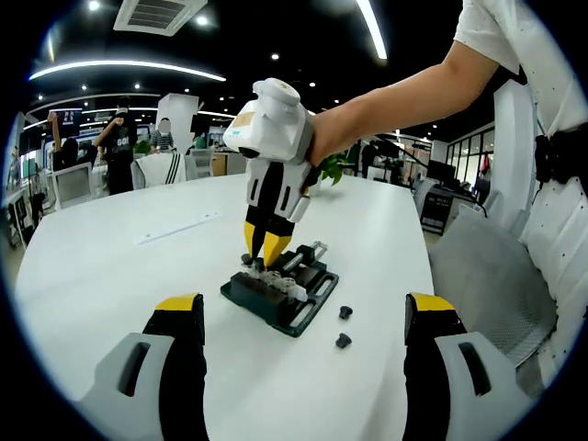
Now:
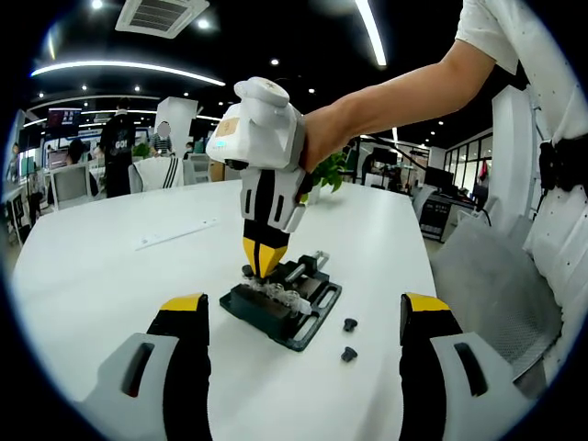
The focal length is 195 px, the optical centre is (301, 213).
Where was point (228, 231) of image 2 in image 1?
[229, 224]
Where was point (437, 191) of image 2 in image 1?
[439, 184]
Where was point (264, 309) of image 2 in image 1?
[262, 296]
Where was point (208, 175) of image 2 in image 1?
[209, 170]
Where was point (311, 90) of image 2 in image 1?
[312, 84]
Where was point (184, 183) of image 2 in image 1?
[186, 178]
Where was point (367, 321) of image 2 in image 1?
[363, 310]
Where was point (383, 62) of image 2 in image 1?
[384, 59]
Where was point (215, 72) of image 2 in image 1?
[215, 67]
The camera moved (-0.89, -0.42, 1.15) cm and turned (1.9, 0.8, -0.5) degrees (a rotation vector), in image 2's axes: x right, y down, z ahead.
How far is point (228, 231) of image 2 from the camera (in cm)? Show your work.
Match in image 1: (229, 224)
Lens distortion: small
With the camera's turn undone = (229, 224) rotated by (-1.9, -0.8, 0.5) degrees = (226, 230)
Shift in x = 226 - 228 = -2 px, too small to triangulate
Depth by eye ~ 48.9 cm
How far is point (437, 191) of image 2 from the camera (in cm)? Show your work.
Match in image 1: (439, 184)
Lens distortion: too large to triangulate
Depth by eye ~ 257.0 cm
